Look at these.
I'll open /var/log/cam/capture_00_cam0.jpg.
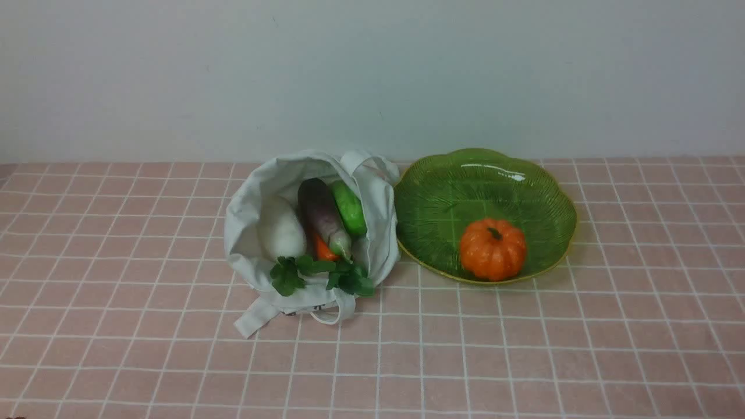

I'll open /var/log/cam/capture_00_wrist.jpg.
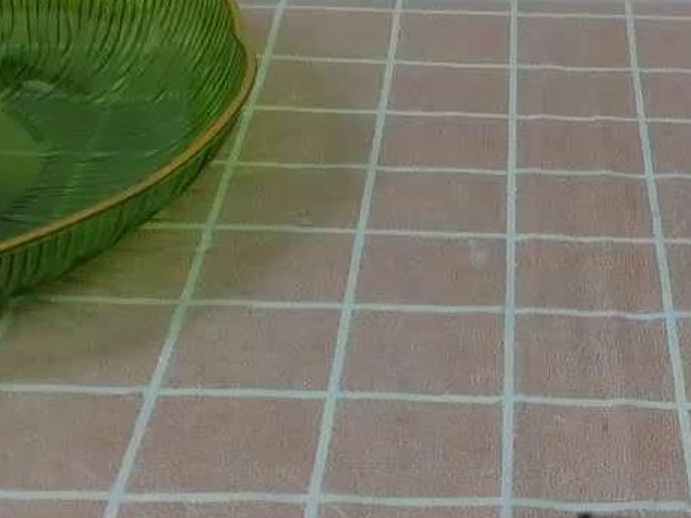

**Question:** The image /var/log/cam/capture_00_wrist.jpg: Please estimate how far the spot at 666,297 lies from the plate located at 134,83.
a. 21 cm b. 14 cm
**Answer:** a

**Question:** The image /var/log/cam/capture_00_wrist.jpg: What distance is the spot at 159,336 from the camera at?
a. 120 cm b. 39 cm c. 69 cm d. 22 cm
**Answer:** b

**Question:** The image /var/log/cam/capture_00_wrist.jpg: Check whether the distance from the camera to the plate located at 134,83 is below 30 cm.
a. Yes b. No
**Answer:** b

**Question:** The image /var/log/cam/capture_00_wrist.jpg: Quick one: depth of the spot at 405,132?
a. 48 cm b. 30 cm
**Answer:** a

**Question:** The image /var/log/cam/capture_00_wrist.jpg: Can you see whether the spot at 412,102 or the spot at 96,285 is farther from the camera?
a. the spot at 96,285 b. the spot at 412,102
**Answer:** b

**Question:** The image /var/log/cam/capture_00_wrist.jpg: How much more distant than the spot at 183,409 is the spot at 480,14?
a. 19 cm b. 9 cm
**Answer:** a

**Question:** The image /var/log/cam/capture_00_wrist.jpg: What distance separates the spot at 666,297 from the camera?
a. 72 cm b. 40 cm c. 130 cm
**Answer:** b

